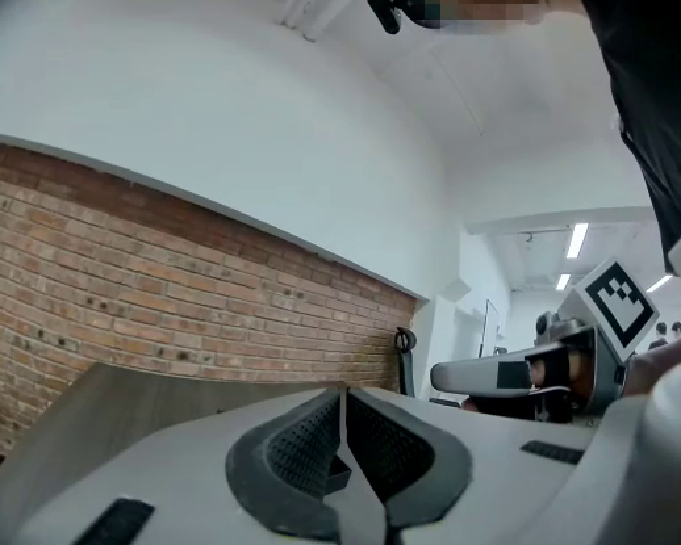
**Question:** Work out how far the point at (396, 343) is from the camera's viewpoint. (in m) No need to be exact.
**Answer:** 1.3 m

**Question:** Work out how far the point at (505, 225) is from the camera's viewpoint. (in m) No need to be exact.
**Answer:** 1.4 m

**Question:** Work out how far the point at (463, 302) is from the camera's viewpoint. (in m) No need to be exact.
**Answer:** 2.0 m

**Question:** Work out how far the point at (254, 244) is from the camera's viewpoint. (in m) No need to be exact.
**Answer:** 0.8 m

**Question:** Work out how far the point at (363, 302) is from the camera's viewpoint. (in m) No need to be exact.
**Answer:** 1.2 m

